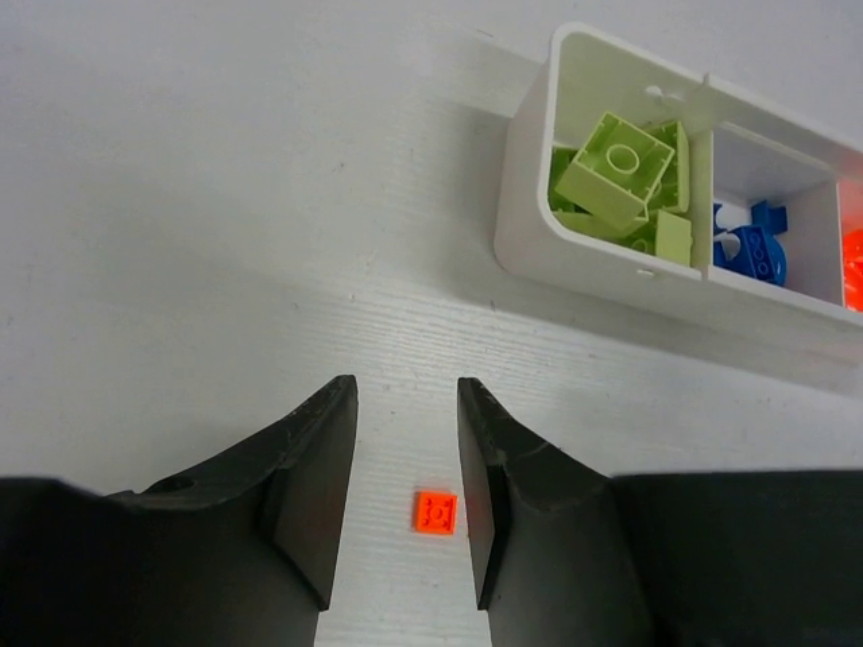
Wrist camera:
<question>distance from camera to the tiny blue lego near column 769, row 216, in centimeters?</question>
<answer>30.1 centimeters</answer>
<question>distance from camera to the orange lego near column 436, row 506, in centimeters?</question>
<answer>21.7 centimeters</answer>
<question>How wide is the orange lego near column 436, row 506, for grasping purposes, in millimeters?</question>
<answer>16 millimeters</answer>
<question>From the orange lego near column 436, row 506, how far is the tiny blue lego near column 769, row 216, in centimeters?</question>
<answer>25.1 centimeters</answer>
